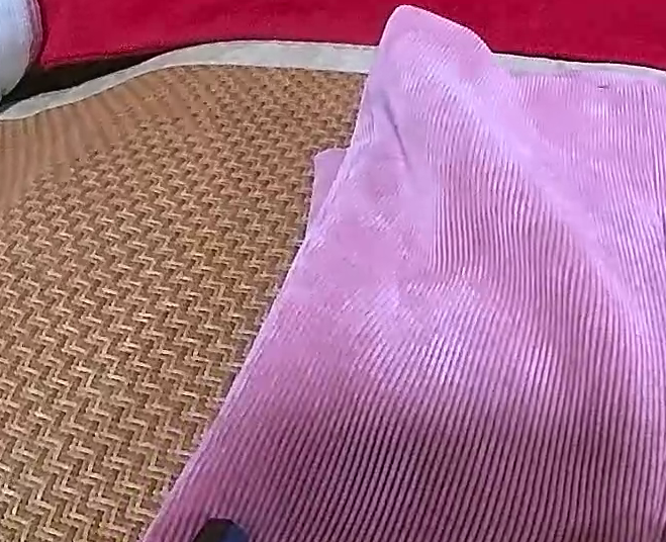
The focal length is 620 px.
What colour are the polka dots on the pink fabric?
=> There are no polka dots; the fabric has ribbed lines.
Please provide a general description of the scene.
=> A piece of pink ribbed fabric lies folded on a brown woven surface with a zigzag pattern and a pale border. Red material is visible beyond the border, and part of a whitish object appears in the upper left corner. A small dark object is visible at the bottom edge.
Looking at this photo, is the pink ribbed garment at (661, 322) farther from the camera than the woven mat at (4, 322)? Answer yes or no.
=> no
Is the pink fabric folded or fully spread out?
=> It is folded.
